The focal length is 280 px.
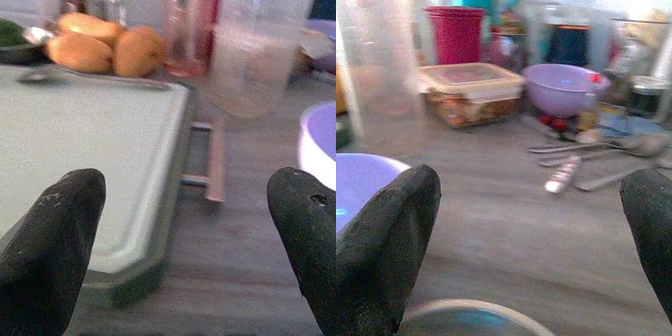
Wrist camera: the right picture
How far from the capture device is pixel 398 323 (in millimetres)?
69

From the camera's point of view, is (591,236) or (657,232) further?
(591,236)

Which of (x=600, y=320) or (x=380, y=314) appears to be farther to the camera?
(x=600, y=320)

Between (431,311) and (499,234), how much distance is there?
0.301 ft

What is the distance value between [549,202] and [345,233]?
8.70 inches

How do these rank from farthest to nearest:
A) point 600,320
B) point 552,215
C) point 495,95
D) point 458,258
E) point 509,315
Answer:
point 495,95, point 552,215, point 458,258, point 600,320, point 509,315

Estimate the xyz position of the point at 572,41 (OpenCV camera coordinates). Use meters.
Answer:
(0.127, -0.235, 0.518)

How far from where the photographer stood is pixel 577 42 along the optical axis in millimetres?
519

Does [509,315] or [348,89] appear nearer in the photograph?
[509,315]

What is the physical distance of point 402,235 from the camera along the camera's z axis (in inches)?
2.68

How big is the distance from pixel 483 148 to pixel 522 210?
5.04 inches

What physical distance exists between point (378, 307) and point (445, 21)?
49.4 cm

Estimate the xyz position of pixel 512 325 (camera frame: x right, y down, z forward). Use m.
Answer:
(0.004, 0.078, 0.140)

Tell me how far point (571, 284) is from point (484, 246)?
0.224ft

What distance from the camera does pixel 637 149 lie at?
0.366 m

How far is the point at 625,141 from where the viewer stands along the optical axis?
381 millimetres

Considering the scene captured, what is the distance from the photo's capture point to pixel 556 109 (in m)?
0.433

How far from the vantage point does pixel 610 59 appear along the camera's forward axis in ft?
1.679

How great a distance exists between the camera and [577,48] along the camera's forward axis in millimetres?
523

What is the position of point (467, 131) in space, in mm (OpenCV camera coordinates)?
(-52, -52, 402)

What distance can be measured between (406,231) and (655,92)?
475mm

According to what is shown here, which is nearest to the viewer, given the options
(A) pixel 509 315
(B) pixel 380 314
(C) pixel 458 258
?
(B) pixel 380 314

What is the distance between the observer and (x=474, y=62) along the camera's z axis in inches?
20.60
